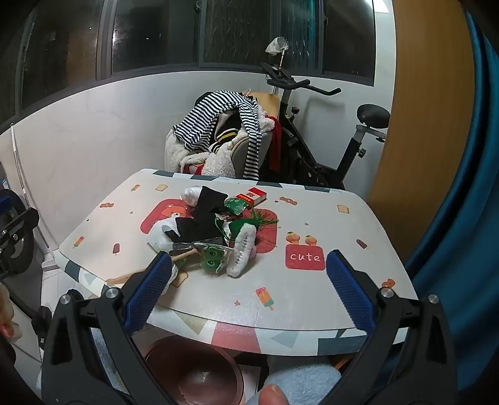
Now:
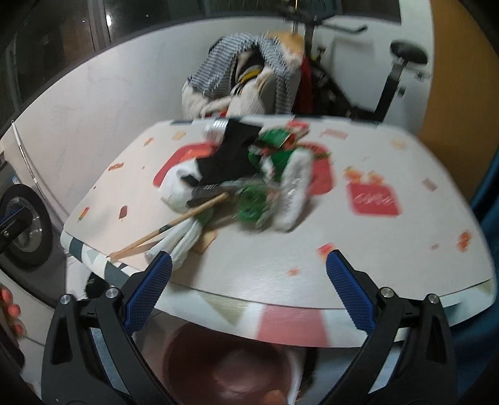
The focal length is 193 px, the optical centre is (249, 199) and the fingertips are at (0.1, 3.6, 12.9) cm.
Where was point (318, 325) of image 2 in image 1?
[252, 337]
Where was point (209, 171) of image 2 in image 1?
[186, 229]
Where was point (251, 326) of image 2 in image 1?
[208, 335]
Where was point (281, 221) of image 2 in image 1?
[231, 271]
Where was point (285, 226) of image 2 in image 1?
[234, 274]
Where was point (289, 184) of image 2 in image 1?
[239, 246]
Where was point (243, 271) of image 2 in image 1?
[205, 300]
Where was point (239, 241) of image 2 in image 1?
[203, 281]
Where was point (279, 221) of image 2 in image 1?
[230, 271]
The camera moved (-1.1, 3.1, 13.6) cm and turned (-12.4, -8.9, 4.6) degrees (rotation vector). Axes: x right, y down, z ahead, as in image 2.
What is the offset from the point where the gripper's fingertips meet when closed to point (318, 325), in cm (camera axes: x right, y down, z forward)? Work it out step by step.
Same point in image 1: (252, 337)
Lens distortion: too large to triangulate
Depth ≈ 17.1 cm
Right of the camera ≈ 7.6 cm
Down from the camera ≈ 14.0 cm
Offset = (right, down, depth) - fingertips = (7.6, 14.0, 17.1) - (0.1, 3.6, 12.9) = (7.5, 10.4, 4.2) cm
Between the fingers? no
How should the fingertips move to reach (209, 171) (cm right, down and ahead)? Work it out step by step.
Same point in image 1: (186, 229)
Lens distortion: too large to triangulate
Depth ≈ 31.3 cm
Right of the camera ≈ -6.7 cm
Down from the camera ≈ -4.7 cm
Offset = (right, down, depth) - fingertips = (-6.7, -4.7, 31.3) - (0.1, 3.6, 12.9) = (-6.8, -8.3, 18.4) cm
Between the fingers? no
